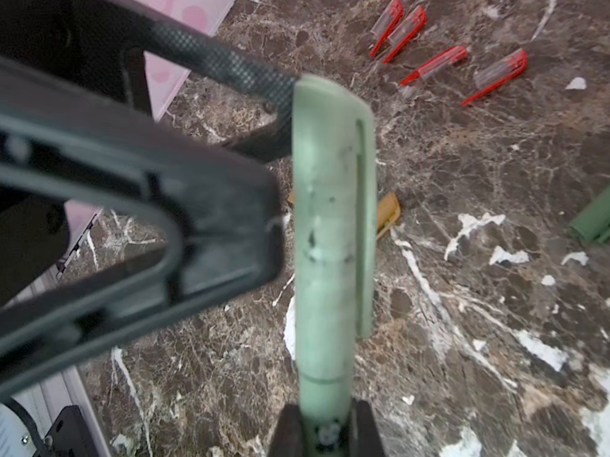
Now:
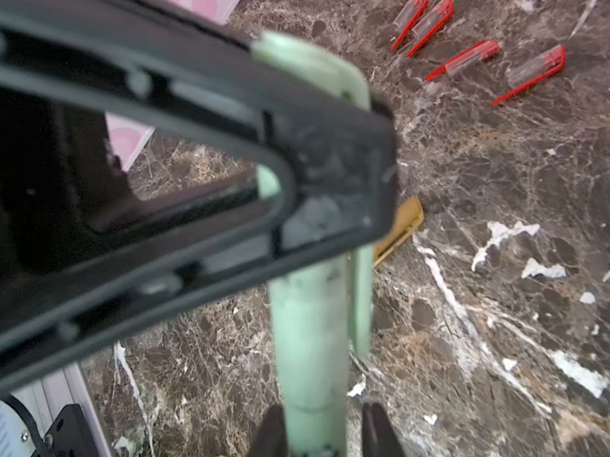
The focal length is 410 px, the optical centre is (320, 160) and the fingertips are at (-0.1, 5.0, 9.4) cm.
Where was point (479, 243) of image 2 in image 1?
[450, 234]
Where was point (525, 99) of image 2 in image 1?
[491, 99]
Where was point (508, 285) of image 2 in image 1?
[478, 272]
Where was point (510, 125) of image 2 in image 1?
[477, 123]
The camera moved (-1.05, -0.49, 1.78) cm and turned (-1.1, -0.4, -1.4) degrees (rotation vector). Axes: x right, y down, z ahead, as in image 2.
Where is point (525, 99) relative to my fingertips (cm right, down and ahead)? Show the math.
Match in image 1: (491, 99)
Lens distortion: small
With the camera's turn undone = (491, 99) rotated by (1.1, 0.4, 1.4) degrees = (496, 95)
Parallax in x = 496 − 525 = -29 px
Pixels from centre = 496 − 320 = 176 px
Depth = (focal length × move right − pixels from centre × move ahead) ÷ parallax = (410 × (-1.05) − 176 × 1.78) ÷ (-29) = (-430.5 − 313.28) ÷ (-29) = -743.78 ÷ (-29) = 25.6 cm
Right of the camera ≈ 12.8 cm
Down from the camera ≈ -3.6 cm
Offset = (right, down, depth) − fingertips = (12.8, -3.6, 25.6) − (-0.1, 5.0, 9.4) = (12.9, -8.6, 16.2) cm
Would the fingertips close on that exact spot? no
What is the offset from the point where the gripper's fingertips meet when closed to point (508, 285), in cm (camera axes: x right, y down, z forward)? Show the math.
Match in image 1: (478, 272)
Lens distortion: small
With the camera's turn undone = (478, 272) rotated by (1.1, 0.4, 1.4) degrees = (478, 268)
Parallax in x = 478 − 508 = -30 px
Pixels from centre = 478 − 320 = 158 px
Depth = (focal length × move right − pixels from centre × move ahead) ÷ parallax = (410 × (-1.05) − 158 × 1.78) ÷ (-30) = (-430.5 − 281.24) ÷ (-30) = -711.74 ÷ (-30) = 23.7 cm
Right of the camera ≈ 10.9 cm
Down from the camera ≈ 6.8 cm
Offset = (right, down, depth) − fingertips = (10.9, 6.8, 23.7) − (-0.1, 5.0, 9.4) = (11.0, 1.8, 14.3) cm
Would the fingertips close on that exact spot? no
